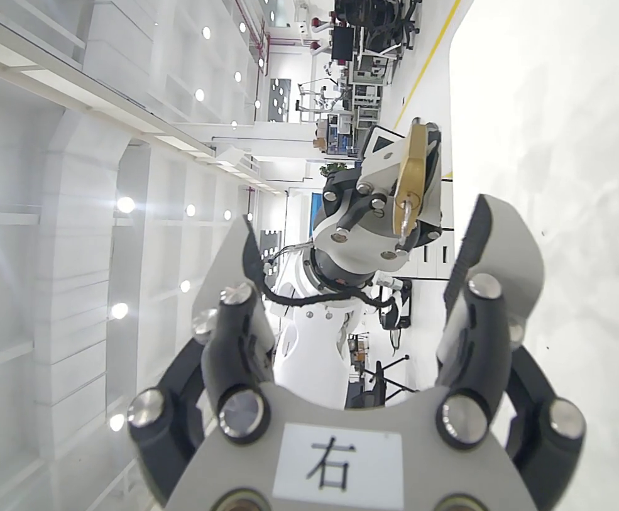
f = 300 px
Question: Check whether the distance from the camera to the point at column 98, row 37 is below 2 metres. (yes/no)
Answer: no

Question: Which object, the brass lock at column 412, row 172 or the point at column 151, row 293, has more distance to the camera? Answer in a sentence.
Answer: Measured from the camera, the farther of the brass lock at column 412, row 172 and the point at column 151, row 293 is the point at column 151, row 293.

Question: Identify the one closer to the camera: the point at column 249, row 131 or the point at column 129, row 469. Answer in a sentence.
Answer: The nearer to the camera, of the point at column 249, row 131 and the point at column 129, row 469, is the point at column 129, row 469.

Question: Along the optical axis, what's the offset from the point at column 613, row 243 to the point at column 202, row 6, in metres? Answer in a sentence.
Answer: The depth gap between the point at column 613, row 243 and the farther point at column 202, row 6 is 3.92 metres.

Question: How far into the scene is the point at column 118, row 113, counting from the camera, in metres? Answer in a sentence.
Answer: From the viewpoint of this photo, the point at column 118, row 113 is 2.79 metres away.

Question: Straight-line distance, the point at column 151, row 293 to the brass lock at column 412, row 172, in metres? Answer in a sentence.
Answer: The 3D distance between the point at column 151, row 293 and the brass lock at column 412, row 172 comes to 4.56 metres.

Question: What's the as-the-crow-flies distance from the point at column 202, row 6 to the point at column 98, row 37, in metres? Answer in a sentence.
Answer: The distance separating the point at column 202, row 6 and the point at column 98, row 37 is roughly 2.17 metres.

